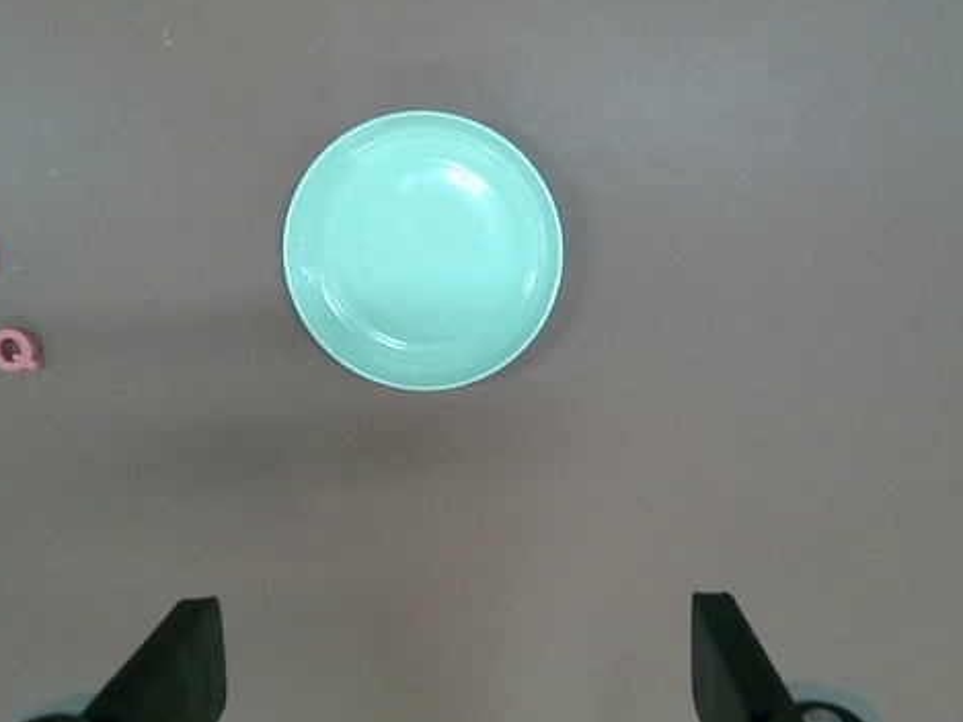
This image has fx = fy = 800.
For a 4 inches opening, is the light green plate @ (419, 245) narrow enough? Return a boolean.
false

